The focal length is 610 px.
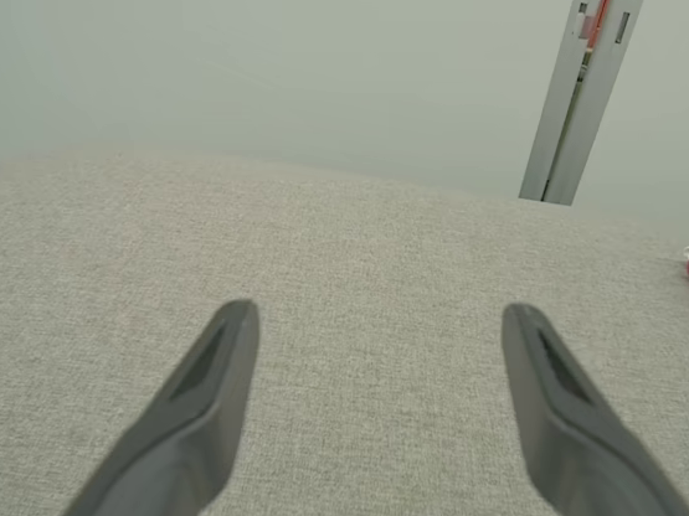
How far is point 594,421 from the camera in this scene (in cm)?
7.7

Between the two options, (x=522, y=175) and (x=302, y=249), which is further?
(x=522, y=175)

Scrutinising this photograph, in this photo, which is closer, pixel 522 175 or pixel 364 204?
pixel 364 204

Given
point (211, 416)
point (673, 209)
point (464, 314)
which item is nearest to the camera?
point (211, 416)

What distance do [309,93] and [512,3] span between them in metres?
0.270

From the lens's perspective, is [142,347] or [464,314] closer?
[142,347]

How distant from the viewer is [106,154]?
0.511 m

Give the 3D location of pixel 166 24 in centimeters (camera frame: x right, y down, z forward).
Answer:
(-22.2, -29.5, 78.0)

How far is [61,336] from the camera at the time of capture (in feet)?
0.944

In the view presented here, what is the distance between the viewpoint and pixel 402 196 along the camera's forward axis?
48.0 centimetres

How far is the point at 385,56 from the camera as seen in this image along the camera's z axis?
768mm

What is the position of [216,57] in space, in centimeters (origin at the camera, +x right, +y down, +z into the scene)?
(-16.2, -25.8, 79.3)

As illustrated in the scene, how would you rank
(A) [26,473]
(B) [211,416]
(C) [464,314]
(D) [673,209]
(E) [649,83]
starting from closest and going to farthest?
1. (B) [211,416]
2. (A) [26,473]
3. (C) [464,314]
4. (E) [649,83]
5. (D) [673,209]

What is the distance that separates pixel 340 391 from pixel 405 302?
8.2 centimetres

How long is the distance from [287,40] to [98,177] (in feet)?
1.295

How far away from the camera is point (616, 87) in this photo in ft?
2.480

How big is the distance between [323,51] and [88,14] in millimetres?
302

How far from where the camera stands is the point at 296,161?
2.766ft

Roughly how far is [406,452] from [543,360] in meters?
0.171

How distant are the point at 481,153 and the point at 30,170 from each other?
1.803 ft

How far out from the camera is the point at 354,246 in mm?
387

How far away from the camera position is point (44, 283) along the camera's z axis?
324 mm

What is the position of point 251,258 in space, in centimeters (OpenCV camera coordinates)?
(-5.4, 0.0, 36.2)
